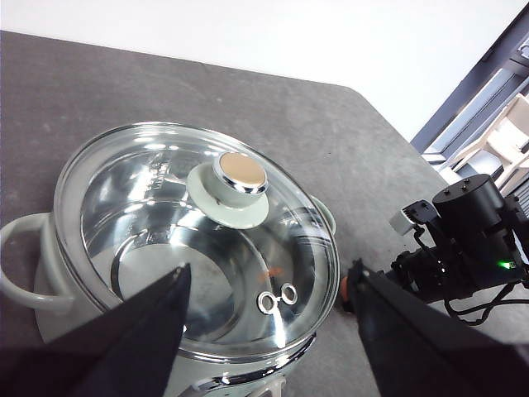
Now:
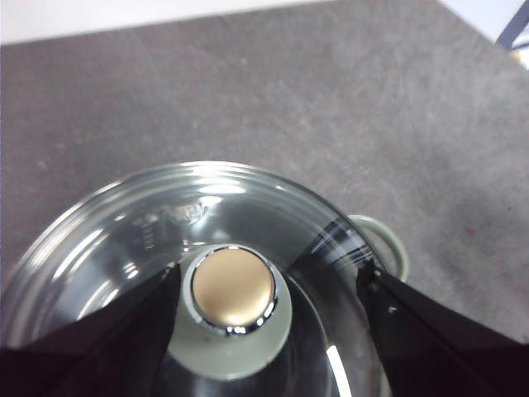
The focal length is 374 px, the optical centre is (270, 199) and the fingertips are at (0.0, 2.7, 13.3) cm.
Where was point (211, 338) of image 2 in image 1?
[220, 201]
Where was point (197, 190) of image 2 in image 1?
[207, 146]
